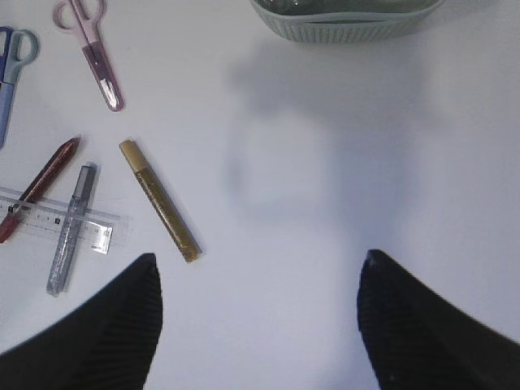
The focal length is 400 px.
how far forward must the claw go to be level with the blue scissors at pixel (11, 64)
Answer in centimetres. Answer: Approx. 31.8 centimetres.
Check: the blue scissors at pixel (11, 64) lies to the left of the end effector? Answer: yes
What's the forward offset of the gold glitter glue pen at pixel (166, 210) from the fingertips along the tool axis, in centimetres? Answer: Approximately 23.0 centimetres.
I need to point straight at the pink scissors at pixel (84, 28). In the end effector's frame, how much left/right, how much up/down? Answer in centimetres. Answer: The sideways and vertical offset from the gripper's axis to the pink scissors at pixel (84, 28) is 16.2 centimetres to the left and 4.5 centimetres up.
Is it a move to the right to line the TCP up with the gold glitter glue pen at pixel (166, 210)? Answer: no
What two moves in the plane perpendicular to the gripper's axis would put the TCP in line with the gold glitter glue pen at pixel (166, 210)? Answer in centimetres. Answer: To center the gold glitter glue pen at pixel (166, 210) on the tool axis, the gripper moves 8.0 centimetres to the left and 10.8 centimetres down.
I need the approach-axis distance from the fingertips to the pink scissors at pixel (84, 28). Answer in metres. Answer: The pink scissors at pixel (84, 28): 0.322 metres.
